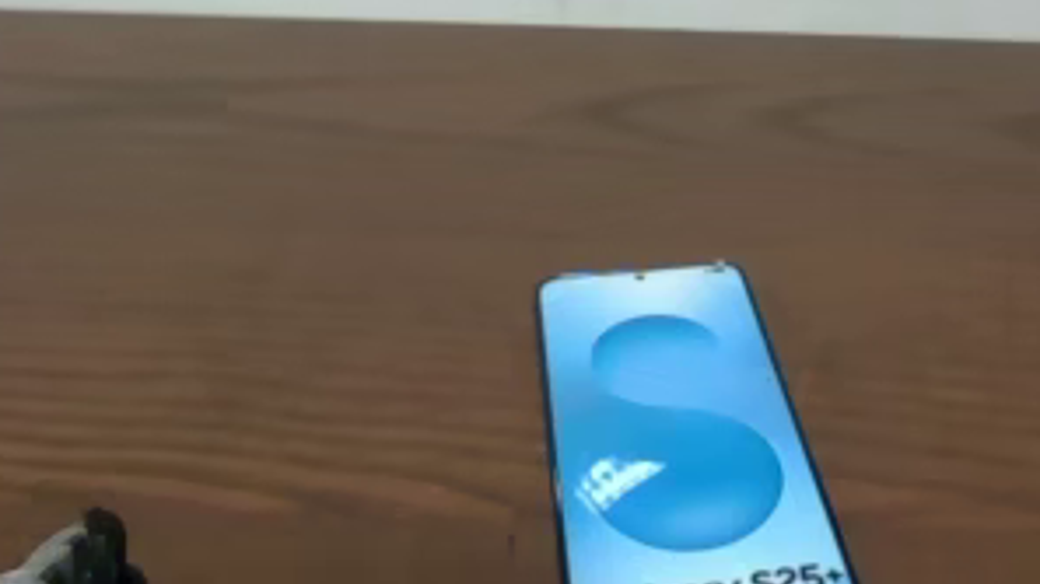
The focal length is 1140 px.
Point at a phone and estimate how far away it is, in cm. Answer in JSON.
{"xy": [702, 550], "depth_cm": 30.0}
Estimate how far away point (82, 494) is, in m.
0.32
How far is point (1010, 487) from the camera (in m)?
0.33
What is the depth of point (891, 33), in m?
0.62
